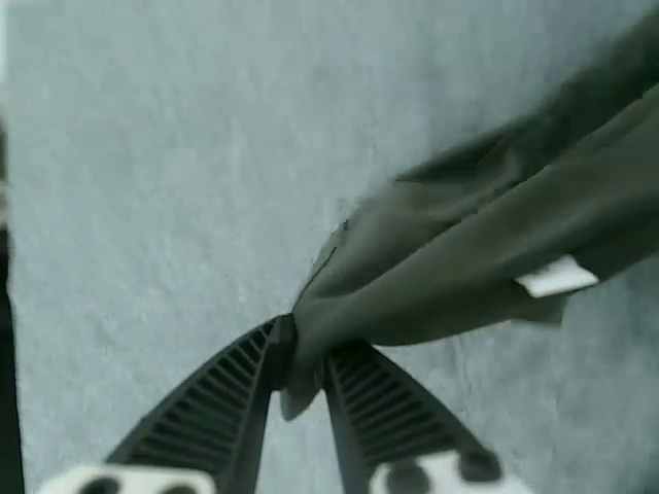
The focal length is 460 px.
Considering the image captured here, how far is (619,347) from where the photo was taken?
0.823ft

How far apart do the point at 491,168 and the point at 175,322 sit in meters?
0.25

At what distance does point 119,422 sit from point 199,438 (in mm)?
331

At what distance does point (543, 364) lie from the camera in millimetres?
263

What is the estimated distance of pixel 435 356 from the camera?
284mm

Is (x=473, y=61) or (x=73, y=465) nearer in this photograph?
(x=473, y=61)

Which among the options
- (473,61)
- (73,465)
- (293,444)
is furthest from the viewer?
(73,465)

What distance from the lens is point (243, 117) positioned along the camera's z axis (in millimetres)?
341

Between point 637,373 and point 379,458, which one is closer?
point 379,458

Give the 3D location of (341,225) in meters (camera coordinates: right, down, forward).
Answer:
(0.009, -0.014, 0.304)

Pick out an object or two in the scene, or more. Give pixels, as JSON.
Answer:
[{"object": "dark shirt", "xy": [463, 257]}]

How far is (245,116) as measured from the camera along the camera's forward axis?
1.117 ft

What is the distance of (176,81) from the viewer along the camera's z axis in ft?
1.19

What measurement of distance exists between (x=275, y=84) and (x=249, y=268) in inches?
5.21

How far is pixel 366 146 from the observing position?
306mm

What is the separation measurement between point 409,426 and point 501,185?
0.18 meters

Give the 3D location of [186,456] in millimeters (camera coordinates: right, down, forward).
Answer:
(-24, 36, 81)

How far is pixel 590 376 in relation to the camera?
0.836ft
